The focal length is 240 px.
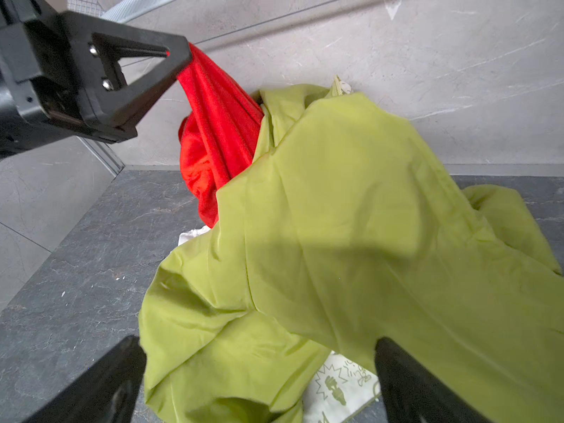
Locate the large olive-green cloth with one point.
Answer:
(356, 238)

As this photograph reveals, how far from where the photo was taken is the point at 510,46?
0.283 m

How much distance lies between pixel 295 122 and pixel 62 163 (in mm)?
696

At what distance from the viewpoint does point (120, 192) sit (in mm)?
587

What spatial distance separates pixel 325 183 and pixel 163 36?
17.1 centimetres

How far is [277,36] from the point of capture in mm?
330

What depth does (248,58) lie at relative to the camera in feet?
1.189

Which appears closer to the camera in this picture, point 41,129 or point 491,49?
point 41,129

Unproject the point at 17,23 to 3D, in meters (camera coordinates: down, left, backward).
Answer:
(-0.099, 0.147, -0.117)

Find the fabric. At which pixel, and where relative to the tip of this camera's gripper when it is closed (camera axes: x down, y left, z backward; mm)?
(217, 139), offset (-114, 52, -125)

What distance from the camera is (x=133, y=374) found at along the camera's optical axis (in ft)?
0.266

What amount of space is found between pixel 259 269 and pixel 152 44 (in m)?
0.184

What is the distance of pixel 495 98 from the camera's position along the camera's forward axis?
1.061 feet

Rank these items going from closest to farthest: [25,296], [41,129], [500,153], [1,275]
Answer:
1. [41,129]
2. [500,153]
3. [25,296]
4. [1,275]

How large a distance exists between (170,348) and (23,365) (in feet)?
1.234

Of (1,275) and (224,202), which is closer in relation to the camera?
(224,202)

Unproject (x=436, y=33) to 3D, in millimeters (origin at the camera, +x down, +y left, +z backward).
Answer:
(-190, -174, -289)

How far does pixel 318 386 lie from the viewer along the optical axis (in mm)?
242

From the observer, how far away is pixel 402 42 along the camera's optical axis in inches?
11.89
